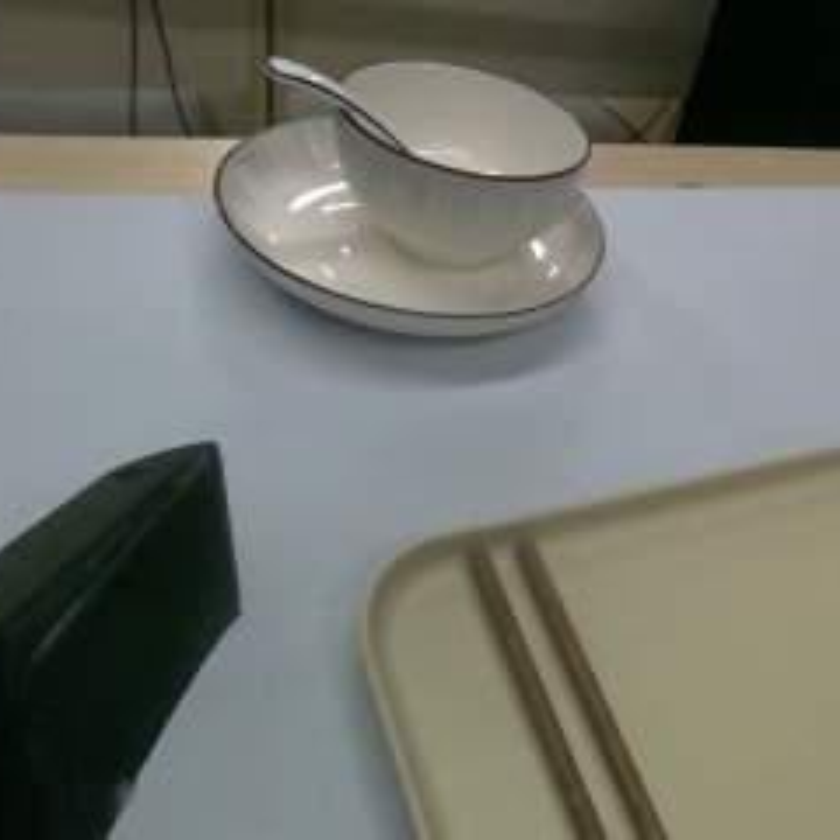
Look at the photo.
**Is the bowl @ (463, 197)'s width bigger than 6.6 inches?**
No

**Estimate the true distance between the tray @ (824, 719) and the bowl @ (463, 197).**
9.1 inches

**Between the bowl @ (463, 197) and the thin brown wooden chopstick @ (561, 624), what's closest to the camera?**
The thin brown wooden chopstick

